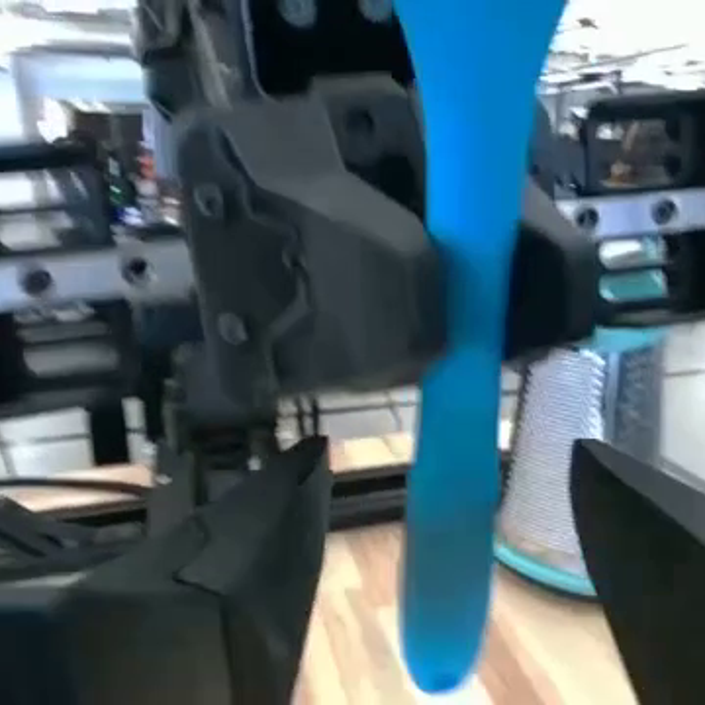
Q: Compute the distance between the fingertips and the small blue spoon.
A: About 6 cm
